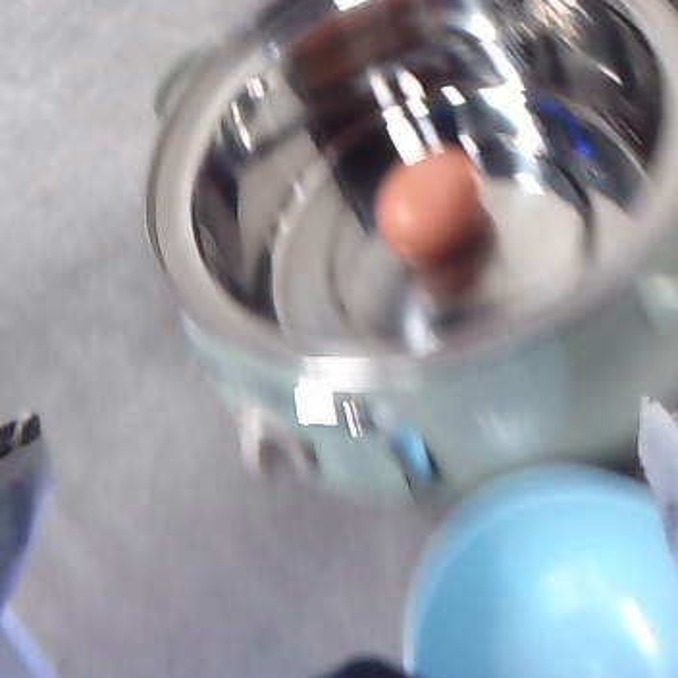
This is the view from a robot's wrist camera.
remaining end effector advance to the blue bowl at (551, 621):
0.16 meters
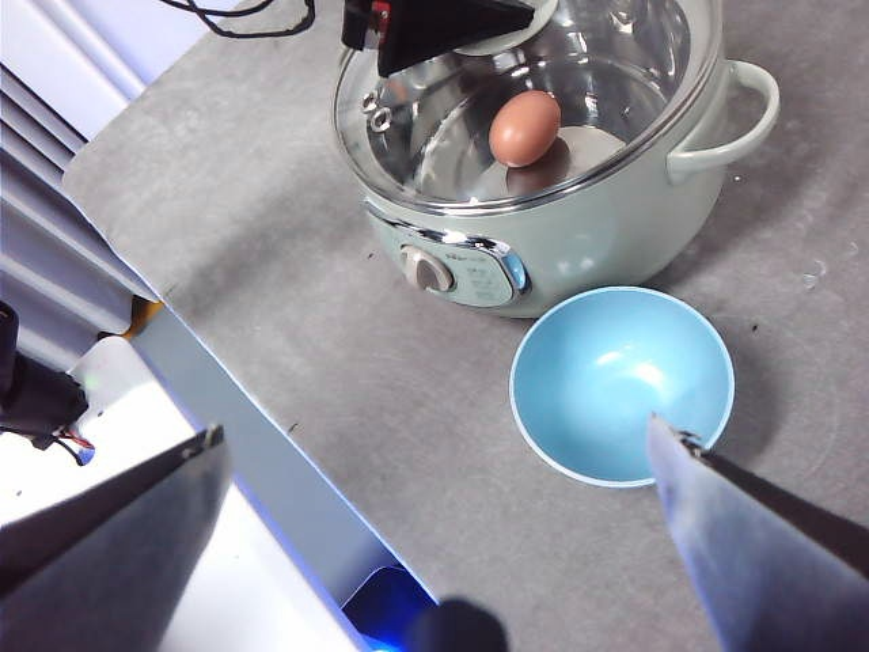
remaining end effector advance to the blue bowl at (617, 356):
0.24 meters
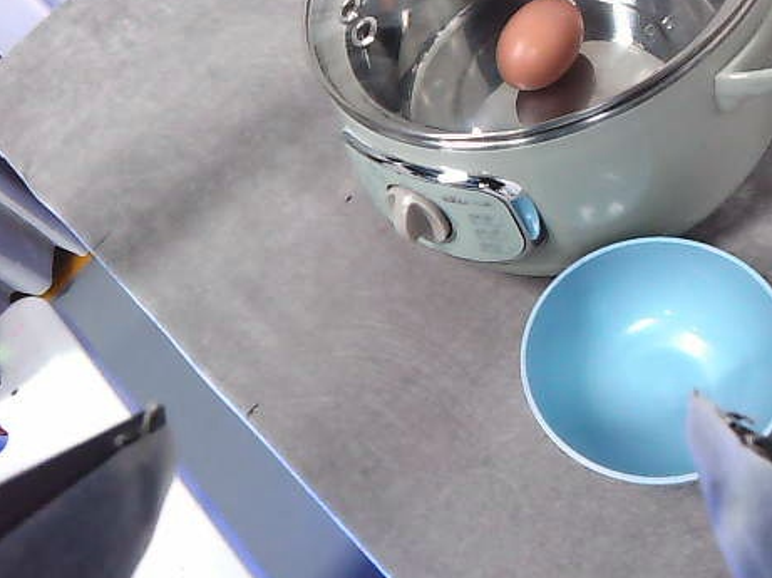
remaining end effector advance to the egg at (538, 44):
0.32 meters
